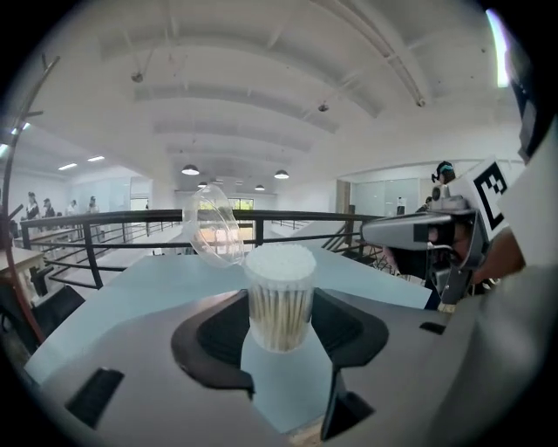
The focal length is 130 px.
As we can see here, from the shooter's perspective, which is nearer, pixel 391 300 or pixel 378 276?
pixel 391 300

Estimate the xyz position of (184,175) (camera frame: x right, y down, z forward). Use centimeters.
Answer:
(-468.0, -235.6, 543.3)

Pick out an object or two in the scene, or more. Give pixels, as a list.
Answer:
- small clear cotton swab container [280, 297]

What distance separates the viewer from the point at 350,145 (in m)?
3.250

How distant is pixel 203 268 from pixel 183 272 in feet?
0.312

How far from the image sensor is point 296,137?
4.094 metres

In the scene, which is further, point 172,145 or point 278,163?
point 278,163

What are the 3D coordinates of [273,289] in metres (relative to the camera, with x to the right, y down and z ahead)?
(-0.004, 0.036, 0.068)

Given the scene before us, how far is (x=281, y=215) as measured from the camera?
1040mm

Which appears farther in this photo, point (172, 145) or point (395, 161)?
point (172, 145)

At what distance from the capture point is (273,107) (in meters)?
2.827

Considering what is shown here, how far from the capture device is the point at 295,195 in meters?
5.789

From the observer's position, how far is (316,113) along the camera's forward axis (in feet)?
9.689

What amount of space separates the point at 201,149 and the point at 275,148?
9.623 feet

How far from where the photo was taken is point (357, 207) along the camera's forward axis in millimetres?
5018

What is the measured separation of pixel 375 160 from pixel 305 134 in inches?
95.09

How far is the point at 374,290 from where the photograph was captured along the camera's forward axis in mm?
421

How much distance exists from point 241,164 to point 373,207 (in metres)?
5.862
